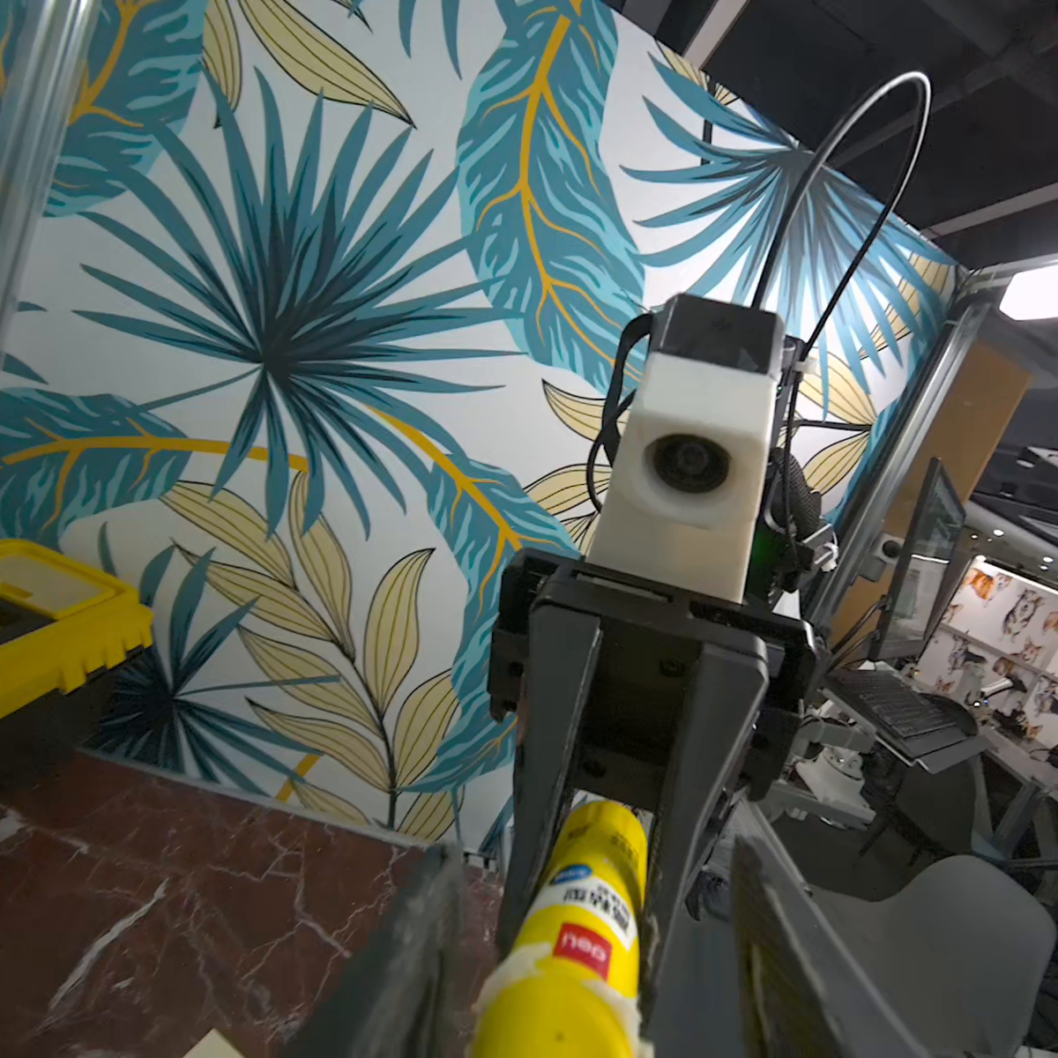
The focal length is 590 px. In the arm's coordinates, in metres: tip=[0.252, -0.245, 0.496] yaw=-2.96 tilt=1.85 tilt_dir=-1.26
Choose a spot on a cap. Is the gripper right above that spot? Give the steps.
Cap: at (554, 1006)
Where the gripper would land: (543, 970)
Gap right in the picture: about 0.002 m
Gap up in the picture: about -0.005 m
Picture right, in the arm's axes = (cos(yaw), sin(yaw)) = (cos(-2.96), sin(-2.96)) = (-0.984, -0.181)
Picture up, in the arm's axes = (-sin(yaw), cos(yaw)) = (0.181, -0.984)
Move = gap right * picture right + gap up * picture up = 0.002 * (-0.984, -0.181) + (-0.005) * (0.181, -0.984) = (-0.003, 0.005) m
Target = tip + move = (0.252, -0.245) + (-0.003, 0.005) = (0.249, -0.240) m
Length of the move = sqrt((-0.003)^2 + 0.005^2) = 0.006 m
Lined up (within 0.02 m)? 0.006 < 0.02, so yes
